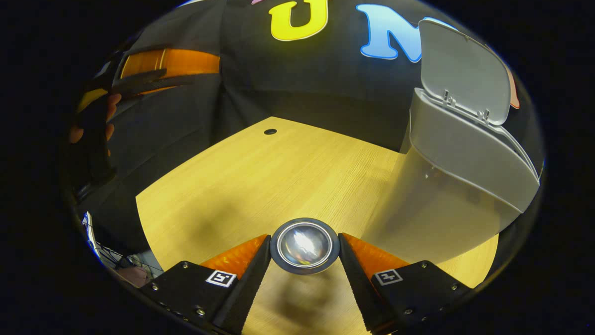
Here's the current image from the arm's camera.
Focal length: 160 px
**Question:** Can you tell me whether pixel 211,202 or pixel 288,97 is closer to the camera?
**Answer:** Pixel 211,202

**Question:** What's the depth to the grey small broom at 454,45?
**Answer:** Not in frame

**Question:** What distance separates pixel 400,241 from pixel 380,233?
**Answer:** Around 3.5 cm

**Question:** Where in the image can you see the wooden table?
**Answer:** 262,175

